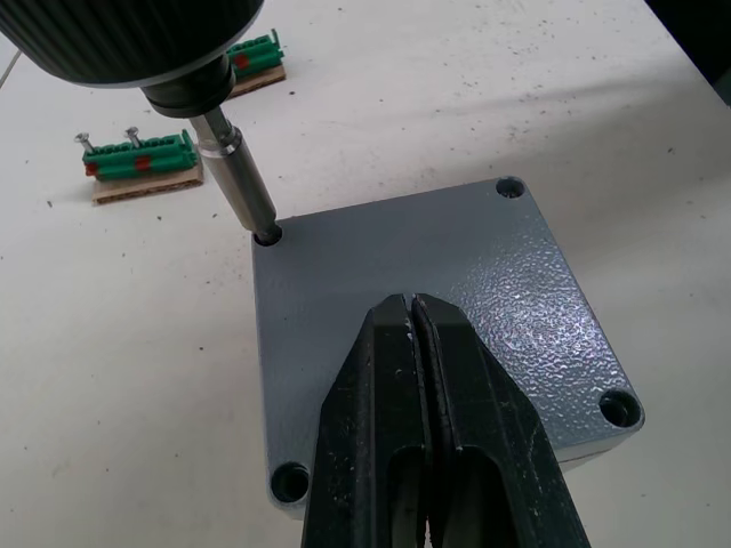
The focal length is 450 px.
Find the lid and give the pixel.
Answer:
[457, 296]

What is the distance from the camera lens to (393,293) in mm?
109

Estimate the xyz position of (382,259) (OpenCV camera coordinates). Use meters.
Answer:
(0.004, -0.003, 0.115)

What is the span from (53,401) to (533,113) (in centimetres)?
24.0

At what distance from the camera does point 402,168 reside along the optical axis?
20.8 centimetres

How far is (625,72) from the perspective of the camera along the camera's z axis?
0.235 meters

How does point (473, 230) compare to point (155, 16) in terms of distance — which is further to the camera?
point (473, 230)

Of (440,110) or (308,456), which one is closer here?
(308,456)

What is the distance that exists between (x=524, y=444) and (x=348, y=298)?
5.8 cm

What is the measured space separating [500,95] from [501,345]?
17.5 centimetres

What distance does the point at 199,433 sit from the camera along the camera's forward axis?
146 millimetres

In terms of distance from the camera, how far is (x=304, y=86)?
247 millimetres

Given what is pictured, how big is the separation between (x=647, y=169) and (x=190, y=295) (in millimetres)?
203

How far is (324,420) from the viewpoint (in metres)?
0.065

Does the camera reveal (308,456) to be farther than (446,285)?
No

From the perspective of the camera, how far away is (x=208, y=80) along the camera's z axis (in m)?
0.080

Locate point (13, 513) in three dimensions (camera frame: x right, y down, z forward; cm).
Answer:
(-10.9, 7.4, 13.7)

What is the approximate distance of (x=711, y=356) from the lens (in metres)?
0.147
